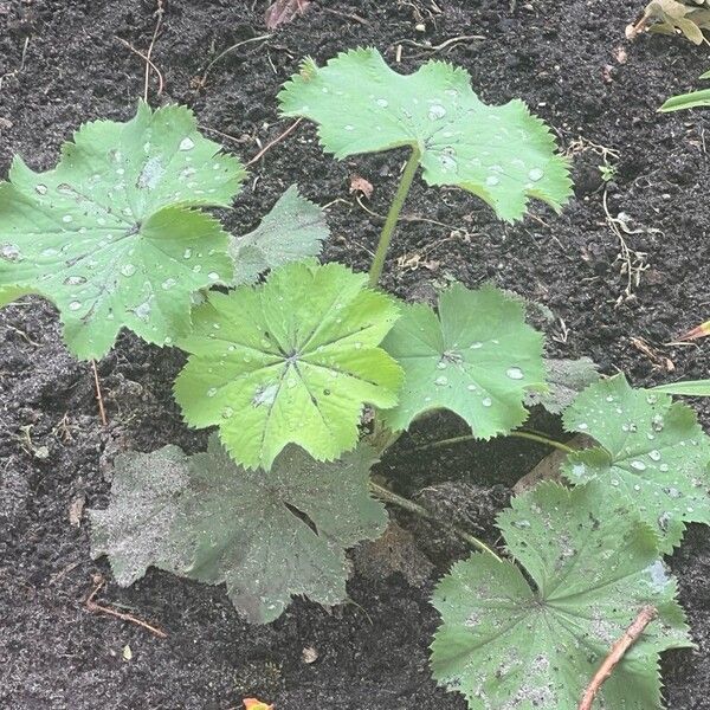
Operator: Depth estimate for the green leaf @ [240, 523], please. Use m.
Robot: 0.500
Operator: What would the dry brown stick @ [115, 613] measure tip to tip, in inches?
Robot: 1.4
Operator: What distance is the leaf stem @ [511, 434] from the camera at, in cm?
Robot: 56.3
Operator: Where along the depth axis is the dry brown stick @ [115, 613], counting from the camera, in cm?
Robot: 52.8
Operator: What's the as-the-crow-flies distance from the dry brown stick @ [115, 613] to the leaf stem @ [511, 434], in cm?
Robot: 18.1
